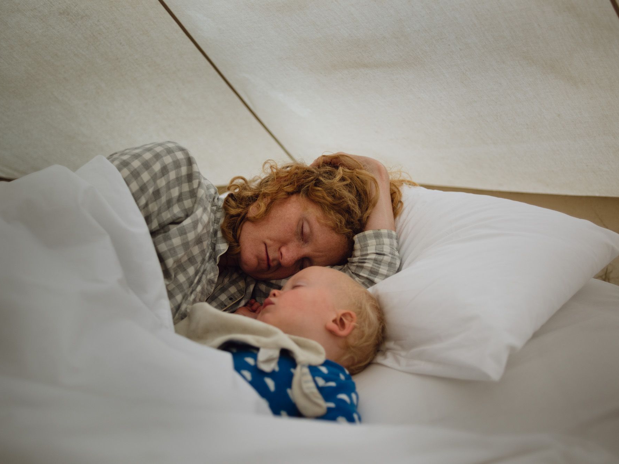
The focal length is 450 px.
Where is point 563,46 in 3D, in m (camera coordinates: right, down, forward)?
(0.60, -0.44, 1.08)

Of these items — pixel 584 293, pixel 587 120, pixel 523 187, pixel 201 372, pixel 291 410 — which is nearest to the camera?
pixel 201 372

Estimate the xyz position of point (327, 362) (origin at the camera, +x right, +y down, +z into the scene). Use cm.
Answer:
(3, 22, 78)

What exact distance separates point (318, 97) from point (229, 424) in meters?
1.32

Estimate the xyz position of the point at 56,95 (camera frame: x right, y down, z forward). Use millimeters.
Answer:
(-895, -485, 1591)

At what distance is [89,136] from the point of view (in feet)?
5.90

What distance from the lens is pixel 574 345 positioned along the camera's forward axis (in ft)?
2.65

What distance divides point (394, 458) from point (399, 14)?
108 cm

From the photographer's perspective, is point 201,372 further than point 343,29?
No

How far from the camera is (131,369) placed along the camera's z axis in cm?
58

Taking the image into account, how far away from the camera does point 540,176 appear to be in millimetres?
1447

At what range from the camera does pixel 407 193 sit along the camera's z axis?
1384 mm

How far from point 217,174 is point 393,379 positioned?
1.51m

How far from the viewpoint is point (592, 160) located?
130 centimetres

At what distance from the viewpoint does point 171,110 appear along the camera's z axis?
1791mm

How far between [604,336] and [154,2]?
1.51 m

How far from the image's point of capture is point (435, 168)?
1.69 m

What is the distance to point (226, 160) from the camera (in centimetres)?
206

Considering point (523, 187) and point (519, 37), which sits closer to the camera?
point (519, 37)

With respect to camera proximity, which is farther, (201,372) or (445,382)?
(445,382)

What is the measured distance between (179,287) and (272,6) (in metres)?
0.87

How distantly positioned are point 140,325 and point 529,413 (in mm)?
609

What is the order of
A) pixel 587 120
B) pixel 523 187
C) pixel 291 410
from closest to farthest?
pixel 291 410
pixel 587 120
pixel 523 187
